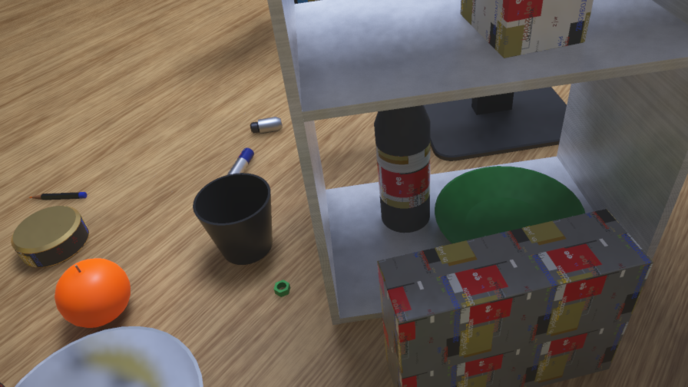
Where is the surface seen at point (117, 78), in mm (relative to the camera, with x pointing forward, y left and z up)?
(1046, 449, 227)

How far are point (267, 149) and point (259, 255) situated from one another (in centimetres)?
22.8

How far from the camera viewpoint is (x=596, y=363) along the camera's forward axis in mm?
475

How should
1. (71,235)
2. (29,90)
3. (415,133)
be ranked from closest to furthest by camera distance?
(415,133) < (71,235) < (29,90)

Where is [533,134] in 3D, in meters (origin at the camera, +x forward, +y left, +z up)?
(0.751, -0.269, 0.083)

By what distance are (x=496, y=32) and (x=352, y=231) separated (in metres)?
0.307

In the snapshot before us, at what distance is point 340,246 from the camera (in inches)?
24.73

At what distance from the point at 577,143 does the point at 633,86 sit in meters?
0.141

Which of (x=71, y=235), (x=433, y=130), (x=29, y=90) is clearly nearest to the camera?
(x=71, y=235)

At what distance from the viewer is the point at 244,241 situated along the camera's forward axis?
0.600 m

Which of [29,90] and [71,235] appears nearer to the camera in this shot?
[71,235]

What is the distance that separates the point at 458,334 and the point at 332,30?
0.288 m

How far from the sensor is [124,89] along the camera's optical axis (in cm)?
100.9

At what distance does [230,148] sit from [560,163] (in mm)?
479

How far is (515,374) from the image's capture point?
45.7cm

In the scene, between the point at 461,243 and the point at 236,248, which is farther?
the point at 236,248

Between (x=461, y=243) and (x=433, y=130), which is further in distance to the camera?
(x=433, y=130)

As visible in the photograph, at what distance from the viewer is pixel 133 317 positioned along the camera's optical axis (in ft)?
1.942

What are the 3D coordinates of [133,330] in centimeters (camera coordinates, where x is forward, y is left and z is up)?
(51.0, 20.3, -13.2)

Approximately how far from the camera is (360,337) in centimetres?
54.2

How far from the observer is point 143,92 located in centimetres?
99.1

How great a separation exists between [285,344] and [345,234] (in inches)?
6.17

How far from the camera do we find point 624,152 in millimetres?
544
